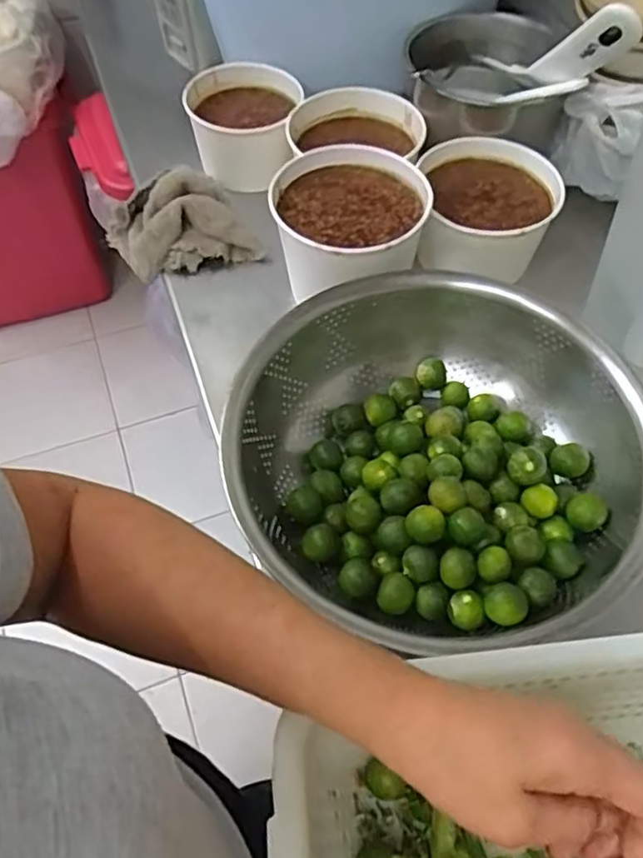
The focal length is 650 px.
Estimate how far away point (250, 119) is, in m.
0.682
